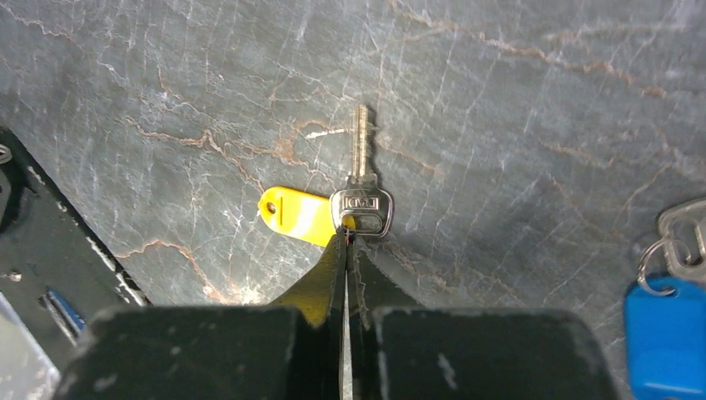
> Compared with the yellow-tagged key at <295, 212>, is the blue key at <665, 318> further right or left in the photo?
Right.
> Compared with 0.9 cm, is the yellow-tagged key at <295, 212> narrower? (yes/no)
No.
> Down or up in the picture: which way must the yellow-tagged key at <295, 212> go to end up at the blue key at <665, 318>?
Down.
